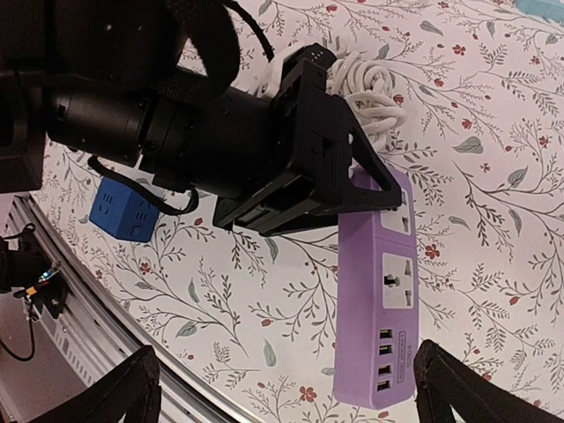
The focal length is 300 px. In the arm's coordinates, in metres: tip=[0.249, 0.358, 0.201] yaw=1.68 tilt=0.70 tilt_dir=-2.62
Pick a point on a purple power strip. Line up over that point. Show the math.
Purple power strip: at (379, 282)
Where the gripper would land: (351, 301)
Offset right in the picture: about 0.030 m
Offset up in the picture: about 0.024 m
Picture right, in the arm's axes = (cos(yaw), sin(yaw)) = (cos(1.68), sin(1.68)) = (-0.109, 0.994)
Picture up, in the arm's axes = (-sin(yaw), cos(yaw)) = (-0.994, -0.109)
Move = offset right * picture right + offset up * picture up = 0.030 * (-0.109, 0.994) + 0.024 * (-0.994, -0.109) = (-0.027, 0.027) m
Goal = tip + move = (0.249, 0.358) + (-0.027, 0.027) = (0.222, 0.385) m
Distance to move = sqrt((-0.027)^2 + 0.027^2) = 0.038 m
Lined up before moving (within 0.02 m)? 0.038 >= 0.02, so no
